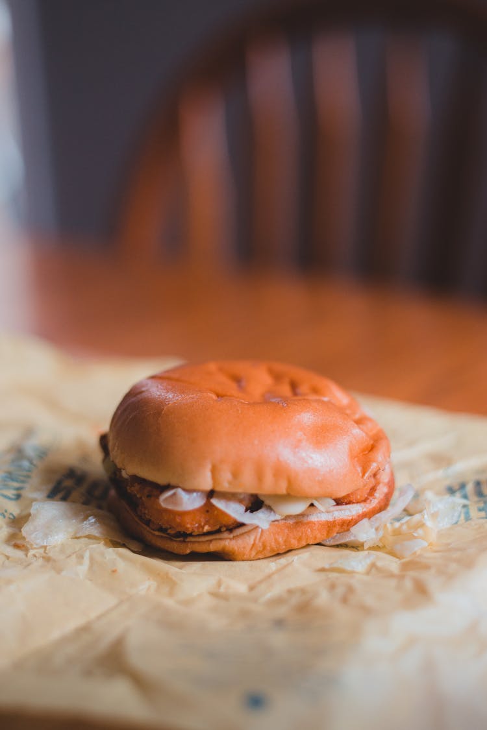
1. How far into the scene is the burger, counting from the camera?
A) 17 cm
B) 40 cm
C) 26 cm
B)
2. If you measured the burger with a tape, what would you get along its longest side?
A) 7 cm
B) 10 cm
B)
